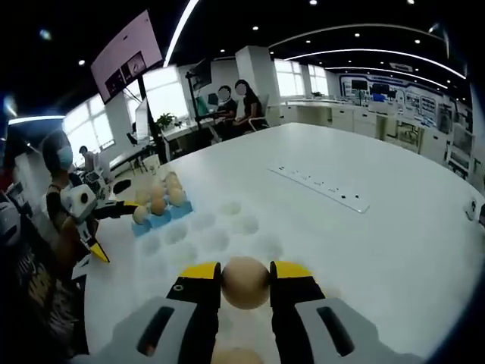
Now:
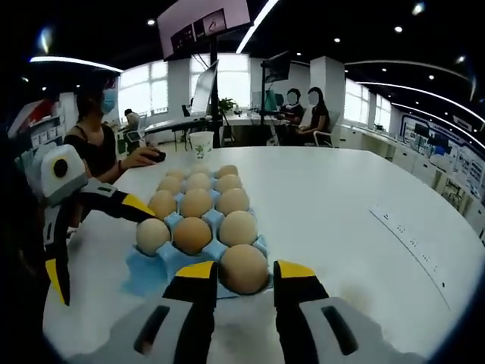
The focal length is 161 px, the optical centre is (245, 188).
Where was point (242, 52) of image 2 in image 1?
[169, 64]
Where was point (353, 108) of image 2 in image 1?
[287, 84]
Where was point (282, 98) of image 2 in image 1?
[216, 97]
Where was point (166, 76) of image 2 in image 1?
[104, 109]
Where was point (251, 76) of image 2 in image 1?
[182, 84]
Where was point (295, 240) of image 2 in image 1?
[211, 197]
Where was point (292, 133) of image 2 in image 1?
[230, 126]
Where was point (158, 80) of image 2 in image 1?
[97, 116]
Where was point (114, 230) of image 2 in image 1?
[118, 231]
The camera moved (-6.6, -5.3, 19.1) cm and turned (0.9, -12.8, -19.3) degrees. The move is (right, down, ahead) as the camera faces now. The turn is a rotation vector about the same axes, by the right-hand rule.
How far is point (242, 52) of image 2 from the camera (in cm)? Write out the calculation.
In image 1: (169, 64)
Lens distortion: too large to triangulate
Depth by eye ≈ 319.7 cm
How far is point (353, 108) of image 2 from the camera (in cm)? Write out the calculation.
In image 1: (287, 84)
Lens distortion: too large to triangulate
Depth by eye ≈ 422.6 cm
